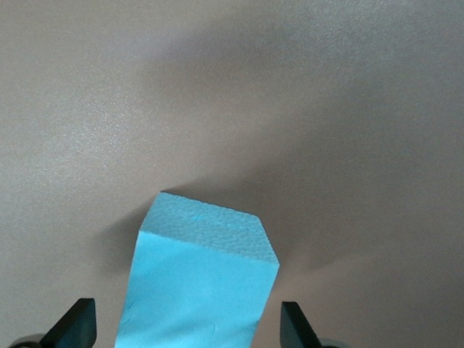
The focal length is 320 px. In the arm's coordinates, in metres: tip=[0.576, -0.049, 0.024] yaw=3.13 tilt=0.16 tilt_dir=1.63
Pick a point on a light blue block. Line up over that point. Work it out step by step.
Light blue block: at (204, 267)
Where the gripper would land: (188, 317)
Gap right in the picture ≈ 0.010 m
Gap up in the picture ≈ 0.042 m
Picture right, in the arm's axes = (cos(yaw), sin(yaw)) = (cos(3.13), sin(3.13)) = (-1.000, 0.012)
Picture up, in the arm's axes = (-sin(yaw), cos(yaw)) = (-0.012, -1.000)
Move = gap right × picture right + gap up × picture up = 0.010 × (-1.000, 0.012) + 0.042 × (-0.012, -1.000) = (-0.011, -0.042) m
Target = tip + move = (0.576, -0.049) + (-0.011, -0.042) = (0.565, -0.091) m
Length of the move = √((-0.011)² + (-0.042)²) = 0.043 m
Lined up before the move (within 0.02 m)? 0.043 ≥ 0.02, so no
